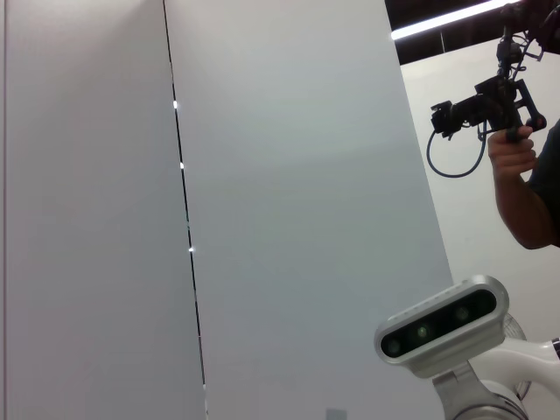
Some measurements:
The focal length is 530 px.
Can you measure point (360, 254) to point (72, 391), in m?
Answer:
0.453
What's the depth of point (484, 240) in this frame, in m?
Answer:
2.696
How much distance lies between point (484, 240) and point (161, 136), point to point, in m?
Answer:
2.163
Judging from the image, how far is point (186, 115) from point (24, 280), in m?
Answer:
0.553
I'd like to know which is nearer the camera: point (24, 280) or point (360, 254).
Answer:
point (24, 280)
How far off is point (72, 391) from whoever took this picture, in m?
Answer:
0.568
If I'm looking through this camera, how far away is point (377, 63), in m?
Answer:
0.909
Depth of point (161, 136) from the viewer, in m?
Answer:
0.957
